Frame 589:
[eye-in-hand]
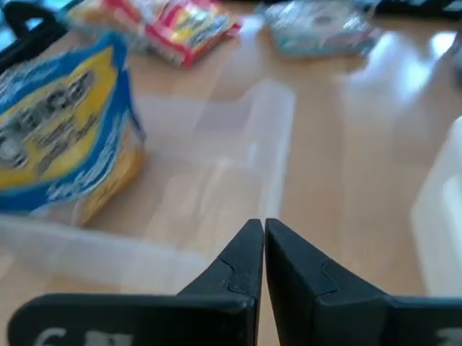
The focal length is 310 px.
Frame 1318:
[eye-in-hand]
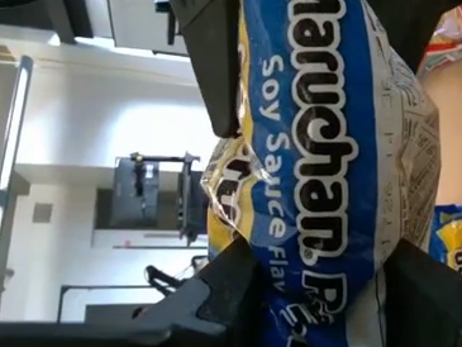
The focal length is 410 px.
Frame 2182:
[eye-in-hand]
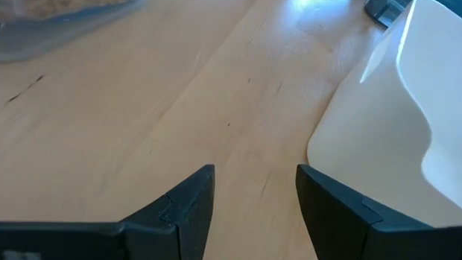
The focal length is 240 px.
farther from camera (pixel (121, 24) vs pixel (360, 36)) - Pixel (360, 36).
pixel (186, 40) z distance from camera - 197 millimeters.
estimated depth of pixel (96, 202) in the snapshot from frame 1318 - 3664 millimeters.
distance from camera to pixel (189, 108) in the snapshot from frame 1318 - 3801 millimeters.
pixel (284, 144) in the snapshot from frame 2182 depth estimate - 177 millimeters.
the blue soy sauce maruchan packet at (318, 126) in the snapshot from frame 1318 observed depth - 72 millimeters.
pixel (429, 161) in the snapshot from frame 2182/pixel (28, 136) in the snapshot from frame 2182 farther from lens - Pixel (429, 161) in the snapshot from frame 2182.
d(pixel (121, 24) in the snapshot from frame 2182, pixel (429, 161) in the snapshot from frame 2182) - 289 millimeters.
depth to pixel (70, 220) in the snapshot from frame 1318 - 3649 millimeters.
